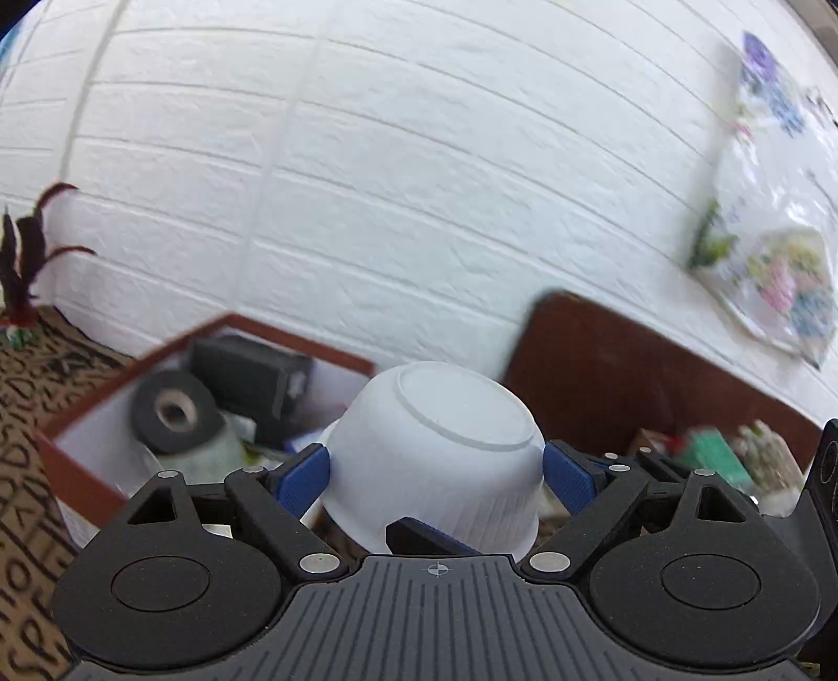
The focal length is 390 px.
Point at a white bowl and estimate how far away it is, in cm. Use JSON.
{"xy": [434, 443], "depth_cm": 12.9}
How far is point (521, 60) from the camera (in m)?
0.321
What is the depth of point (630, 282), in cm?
42.5
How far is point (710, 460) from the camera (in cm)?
33.0
